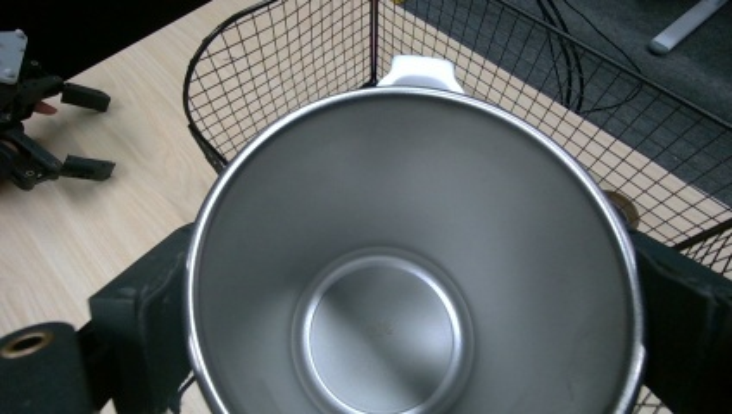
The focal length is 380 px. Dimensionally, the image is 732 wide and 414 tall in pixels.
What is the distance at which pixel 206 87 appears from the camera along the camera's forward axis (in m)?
0.438

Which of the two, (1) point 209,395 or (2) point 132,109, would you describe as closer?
(1) point 209,395

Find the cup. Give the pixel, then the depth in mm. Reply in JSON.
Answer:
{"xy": [415, 268], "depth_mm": 109}

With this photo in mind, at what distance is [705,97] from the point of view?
1.156 meters

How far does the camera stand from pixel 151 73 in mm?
451

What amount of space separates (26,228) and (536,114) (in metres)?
0.532

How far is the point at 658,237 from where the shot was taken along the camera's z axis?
34.9 cm

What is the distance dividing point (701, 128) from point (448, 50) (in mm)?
1096

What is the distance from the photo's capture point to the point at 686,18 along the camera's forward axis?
1.269 m

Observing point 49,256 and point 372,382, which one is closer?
point 372,382

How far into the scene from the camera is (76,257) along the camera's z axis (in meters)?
0.344

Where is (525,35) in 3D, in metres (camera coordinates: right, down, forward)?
(0.540, -0.577, 1.256)

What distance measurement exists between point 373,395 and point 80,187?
412 mm

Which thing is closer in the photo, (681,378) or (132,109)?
(681,378)

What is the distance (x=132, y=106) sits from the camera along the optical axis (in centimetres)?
42.9

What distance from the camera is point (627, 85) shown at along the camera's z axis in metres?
1.172

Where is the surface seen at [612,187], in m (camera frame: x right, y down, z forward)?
(0.249, -0.020, 0.376)

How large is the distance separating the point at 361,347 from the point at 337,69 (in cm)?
40.4
